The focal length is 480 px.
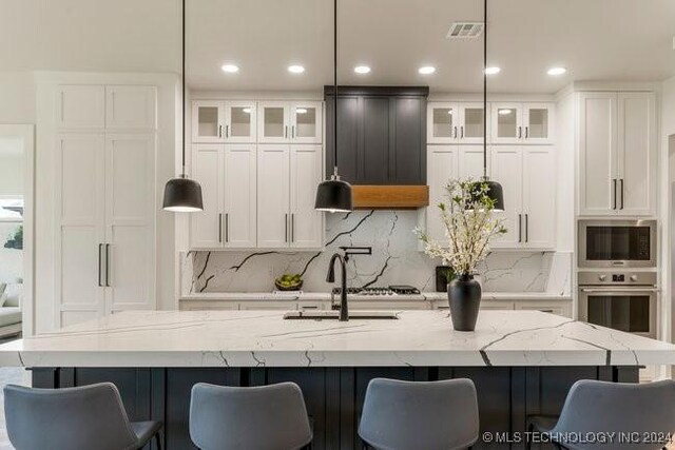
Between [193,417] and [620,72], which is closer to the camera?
[193,417]

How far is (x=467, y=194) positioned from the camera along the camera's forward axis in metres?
2.31

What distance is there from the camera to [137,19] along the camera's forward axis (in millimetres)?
3102

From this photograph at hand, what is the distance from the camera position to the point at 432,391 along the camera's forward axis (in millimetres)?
1660

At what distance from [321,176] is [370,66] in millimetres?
1099

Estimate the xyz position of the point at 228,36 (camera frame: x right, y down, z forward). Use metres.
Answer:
(-0.76, -1.32, 3.36)

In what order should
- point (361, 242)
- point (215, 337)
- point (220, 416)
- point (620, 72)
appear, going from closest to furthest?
1. point (220, 416)
2. point (215, 337)
3. point (620, 72)
4. point (361, 242)

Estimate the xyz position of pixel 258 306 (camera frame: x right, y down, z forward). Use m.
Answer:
(-0.69, 0.72, 4.25)

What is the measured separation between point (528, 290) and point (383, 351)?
3413 millimetres

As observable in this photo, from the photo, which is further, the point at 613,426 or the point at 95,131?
the point at 95,131

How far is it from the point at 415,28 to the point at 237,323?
2.23 metres

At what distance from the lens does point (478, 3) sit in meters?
2.89

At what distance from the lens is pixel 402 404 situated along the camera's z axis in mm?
1665

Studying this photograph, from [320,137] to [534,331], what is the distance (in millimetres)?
2796

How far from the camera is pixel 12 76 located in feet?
13.9

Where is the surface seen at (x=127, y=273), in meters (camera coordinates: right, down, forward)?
(-1.77, 0.41, 4.05)

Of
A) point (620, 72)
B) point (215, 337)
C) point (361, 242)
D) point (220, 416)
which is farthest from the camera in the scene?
point (361, 242)

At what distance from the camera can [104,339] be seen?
2.09 metres

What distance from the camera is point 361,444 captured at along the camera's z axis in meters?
2.12

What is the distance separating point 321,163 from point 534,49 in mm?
2000

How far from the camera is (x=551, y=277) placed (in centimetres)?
468

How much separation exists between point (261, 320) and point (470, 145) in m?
2.84

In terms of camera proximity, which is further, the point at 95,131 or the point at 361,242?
the point at 361,242
